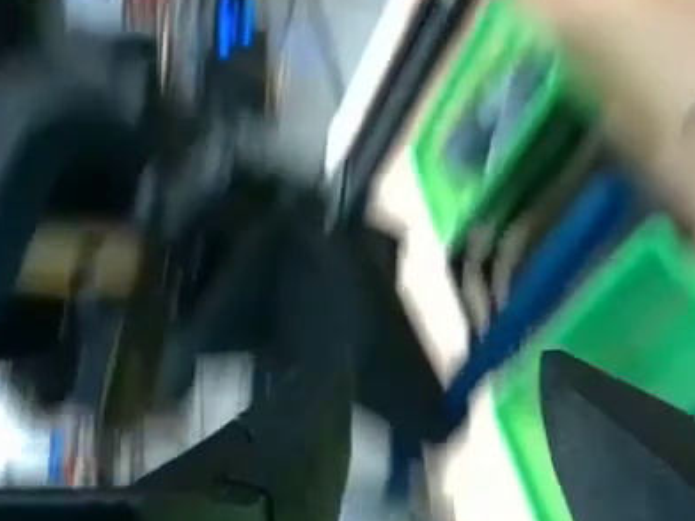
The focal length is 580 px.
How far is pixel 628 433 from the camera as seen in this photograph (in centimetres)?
7.0

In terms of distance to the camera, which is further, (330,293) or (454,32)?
(454,32)

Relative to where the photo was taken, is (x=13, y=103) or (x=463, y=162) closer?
(x=13, y=103)

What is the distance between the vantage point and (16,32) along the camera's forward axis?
0.200 metres

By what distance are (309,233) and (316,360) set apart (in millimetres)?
36

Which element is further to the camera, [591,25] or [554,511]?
[591,25]

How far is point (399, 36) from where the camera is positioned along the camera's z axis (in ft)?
2.120

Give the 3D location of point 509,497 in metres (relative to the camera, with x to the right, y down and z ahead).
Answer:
(0.115, 0.168, 0.394)

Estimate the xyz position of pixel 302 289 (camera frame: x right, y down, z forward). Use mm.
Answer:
(-12, 8, 160)

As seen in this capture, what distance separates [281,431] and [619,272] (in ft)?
0.800

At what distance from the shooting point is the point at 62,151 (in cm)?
10.4

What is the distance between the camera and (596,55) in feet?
1.241

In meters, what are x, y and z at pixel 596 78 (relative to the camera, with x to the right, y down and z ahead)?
(0.168, -0.123, 0.375)

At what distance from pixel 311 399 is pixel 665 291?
26.4 cm

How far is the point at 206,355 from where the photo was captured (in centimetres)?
15.7

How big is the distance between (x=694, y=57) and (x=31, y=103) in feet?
1.098

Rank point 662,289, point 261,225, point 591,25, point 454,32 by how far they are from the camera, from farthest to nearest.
point 454,32, point 591,25, point 662,289, point 261,225

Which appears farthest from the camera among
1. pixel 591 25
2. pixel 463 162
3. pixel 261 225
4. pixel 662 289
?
pixel 463 162

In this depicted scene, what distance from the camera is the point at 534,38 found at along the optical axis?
39.9cm

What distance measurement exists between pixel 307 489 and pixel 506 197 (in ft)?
1.107

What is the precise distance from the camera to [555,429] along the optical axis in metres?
0.093

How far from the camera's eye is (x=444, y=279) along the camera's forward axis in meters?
0.513

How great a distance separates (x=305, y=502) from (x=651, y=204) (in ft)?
1.021
